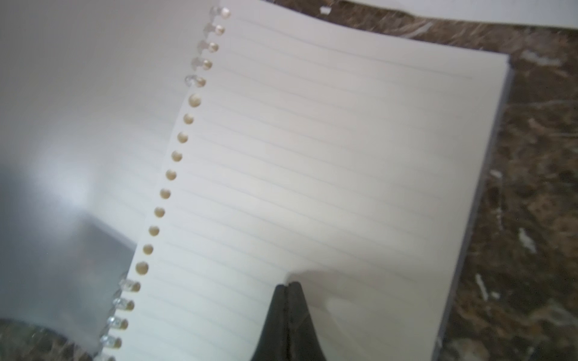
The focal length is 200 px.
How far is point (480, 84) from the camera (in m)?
0.098
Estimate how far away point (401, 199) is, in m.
0.097
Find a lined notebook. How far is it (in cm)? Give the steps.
Position in the image: (324, 161)
Opposite edges: (161, 169), (461, 249)
Size in pixels = √((461 - 161)² + (249 - 169)²) = 310 px
True size ≈ 15.7 cm
Distance from the camera = focal length × true size / size in pixels = 200 × 15.7 / 310 = 10.1 cm
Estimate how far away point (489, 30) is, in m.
0.101
